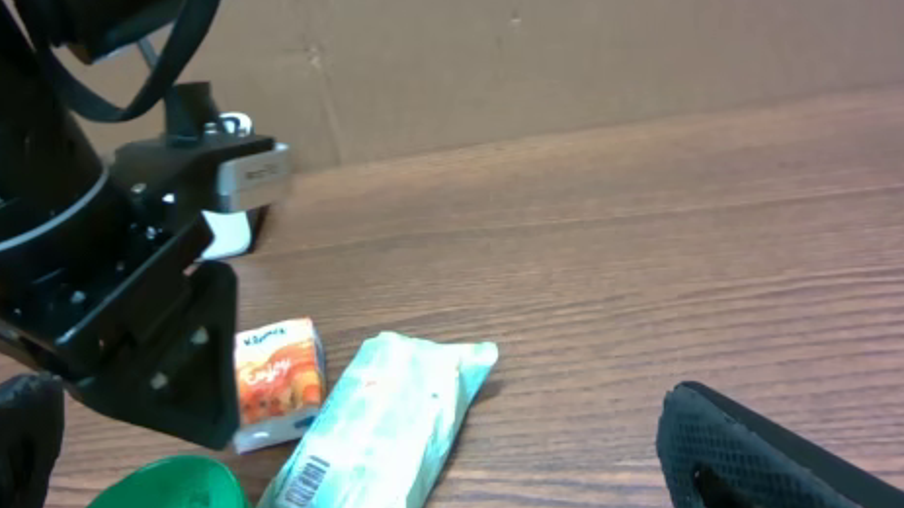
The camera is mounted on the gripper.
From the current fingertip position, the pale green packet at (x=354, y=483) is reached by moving zero centimetres to the left, seventeen centimetres down and thirteen centimetres forward.
